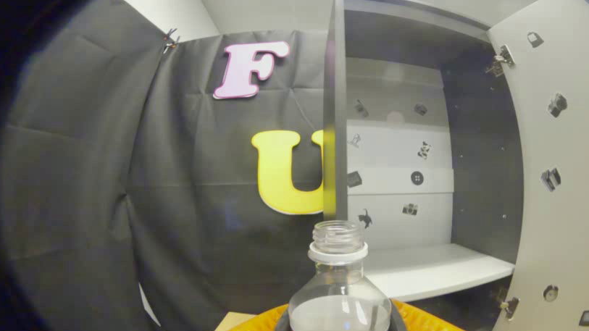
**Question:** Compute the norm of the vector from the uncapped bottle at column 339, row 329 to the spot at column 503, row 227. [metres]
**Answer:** about 0.491m

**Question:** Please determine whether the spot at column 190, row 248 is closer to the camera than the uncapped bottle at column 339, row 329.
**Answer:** nope

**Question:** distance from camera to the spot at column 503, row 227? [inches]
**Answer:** about 12.8in

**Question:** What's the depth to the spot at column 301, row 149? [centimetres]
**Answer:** about 80.0cm

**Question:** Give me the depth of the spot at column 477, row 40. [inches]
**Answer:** about 13.9in

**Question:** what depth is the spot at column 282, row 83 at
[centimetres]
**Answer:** about 89.5cm

